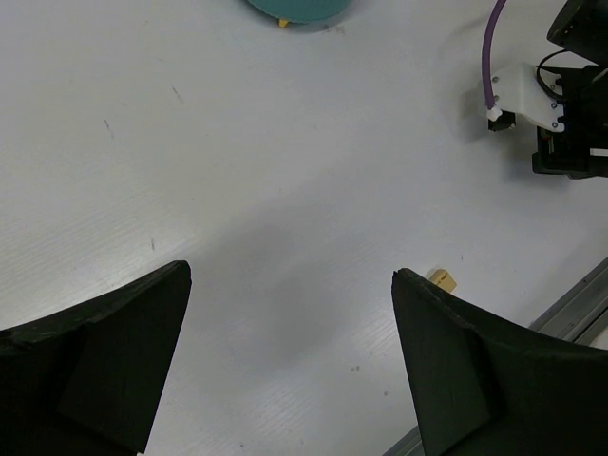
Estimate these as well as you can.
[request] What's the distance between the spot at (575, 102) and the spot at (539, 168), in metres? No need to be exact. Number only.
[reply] 0.07
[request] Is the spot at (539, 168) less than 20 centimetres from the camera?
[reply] no
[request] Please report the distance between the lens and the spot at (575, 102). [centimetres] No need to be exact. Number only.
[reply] 35
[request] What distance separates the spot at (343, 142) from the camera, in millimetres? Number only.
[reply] 368
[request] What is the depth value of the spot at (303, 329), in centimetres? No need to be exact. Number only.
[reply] 33
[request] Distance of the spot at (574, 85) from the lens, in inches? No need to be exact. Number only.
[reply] 14
